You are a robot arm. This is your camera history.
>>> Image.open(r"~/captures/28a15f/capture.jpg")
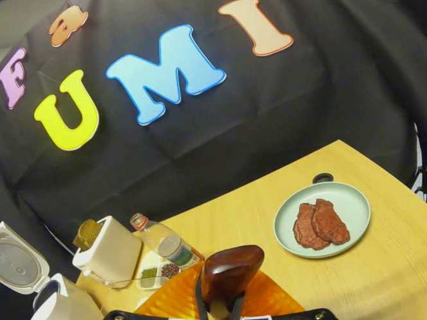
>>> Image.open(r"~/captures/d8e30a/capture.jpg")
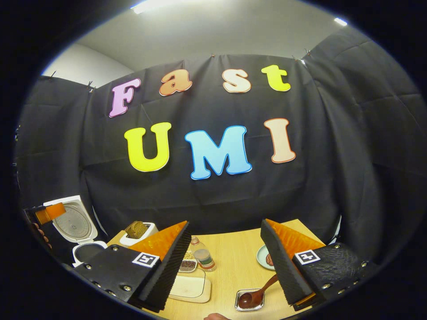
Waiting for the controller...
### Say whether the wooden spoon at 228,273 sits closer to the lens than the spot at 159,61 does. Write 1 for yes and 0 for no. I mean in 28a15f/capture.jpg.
1

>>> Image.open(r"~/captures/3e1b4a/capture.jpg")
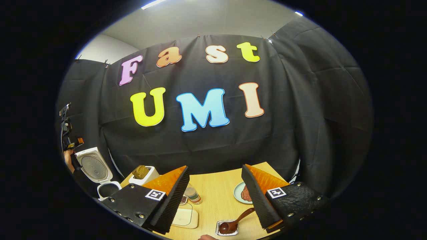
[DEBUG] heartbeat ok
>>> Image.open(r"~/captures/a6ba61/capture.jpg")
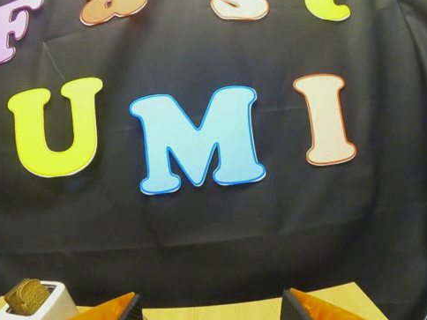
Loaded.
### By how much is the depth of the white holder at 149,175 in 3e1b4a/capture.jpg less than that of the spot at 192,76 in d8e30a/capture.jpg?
38.8 cm

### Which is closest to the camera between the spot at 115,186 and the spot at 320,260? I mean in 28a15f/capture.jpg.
the spot at 320,260

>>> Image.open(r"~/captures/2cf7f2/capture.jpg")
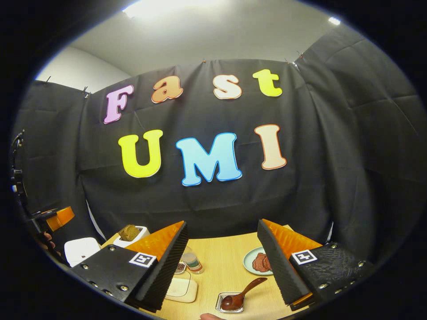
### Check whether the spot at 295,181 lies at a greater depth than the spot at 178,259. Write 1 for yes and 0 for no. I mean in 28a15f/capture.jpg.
1

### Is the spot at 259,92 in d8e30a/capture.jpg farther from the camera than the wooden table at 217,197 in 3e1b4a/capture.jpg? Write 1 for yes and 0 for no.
1

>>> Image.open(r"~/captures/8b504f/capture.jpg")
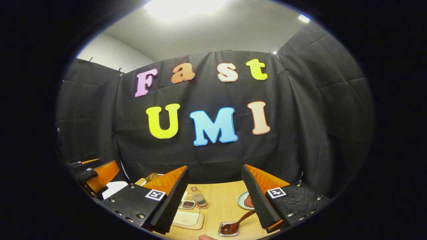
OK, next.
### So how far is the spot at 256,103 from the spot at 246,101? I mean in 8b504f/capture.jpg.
9.3 cm

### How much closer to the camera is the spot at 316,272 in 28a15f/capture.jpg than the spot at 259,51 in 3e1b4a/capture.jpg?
48.2 cm

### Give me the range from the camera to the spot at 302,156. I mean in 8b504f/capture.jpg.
63.0 cm

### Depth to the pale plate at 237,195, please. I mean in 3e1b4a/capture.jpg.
40.2 cm

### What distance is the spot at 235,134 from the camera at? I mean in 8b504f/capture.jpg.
81.3 cm

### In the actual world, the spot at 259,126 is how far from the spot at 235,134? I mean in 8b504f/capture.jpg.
21.4 cm

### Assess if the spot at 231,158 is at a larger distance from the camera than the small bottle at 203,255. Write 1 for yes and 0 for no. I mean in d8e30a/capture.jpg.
1

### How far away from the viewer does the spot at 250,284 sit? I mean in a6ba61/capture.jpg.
75.7 cm

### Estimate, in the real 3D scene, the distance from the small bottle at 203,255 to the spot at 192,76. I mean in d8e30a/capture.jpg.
113.9 cm

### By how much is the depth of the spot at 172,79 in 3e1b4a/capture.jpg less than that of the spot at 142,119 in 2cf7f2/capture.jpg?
12.2 cm

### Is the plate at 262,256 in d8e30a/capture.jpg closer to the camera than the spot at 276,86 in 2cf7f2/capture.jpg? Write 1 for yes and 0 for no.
1

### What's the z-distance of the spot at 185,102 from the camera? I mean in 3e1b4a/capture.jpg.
74.0 cm

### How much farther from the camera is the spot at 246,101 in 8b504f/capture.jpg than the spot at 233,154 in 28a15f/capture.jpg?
14.1 cm

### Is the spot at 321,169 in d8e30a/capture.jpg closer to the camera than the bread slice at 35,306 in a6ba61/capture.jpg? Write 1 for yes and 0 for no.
0

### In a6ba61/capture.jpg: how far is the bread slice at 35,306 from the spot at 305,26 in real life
113.1 cm

